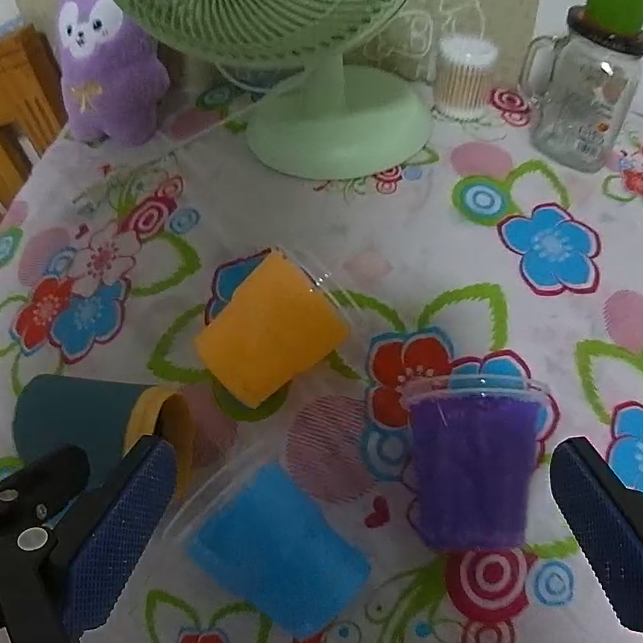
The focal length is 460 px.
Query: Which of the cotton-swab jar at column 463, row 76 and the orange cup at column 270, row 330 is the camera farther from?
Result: It's the cotton-swab jar.
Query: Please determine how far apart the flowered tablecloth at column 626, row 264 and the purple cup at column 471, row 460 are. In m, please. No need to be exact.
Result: Somewhere around 0.23 m.
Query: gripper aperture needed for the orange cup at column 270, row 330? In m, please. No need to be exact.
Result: 0.07 m, roughly.
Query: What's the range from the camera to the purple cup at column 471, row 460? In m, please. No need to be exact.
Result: Somewhere near 0.19 m.
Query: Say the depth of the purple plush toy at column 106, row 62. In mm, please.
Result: The depth is 347 mm.
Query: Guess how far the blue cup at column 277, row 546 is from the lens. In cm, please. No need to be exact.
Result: Roughly 17 cm.
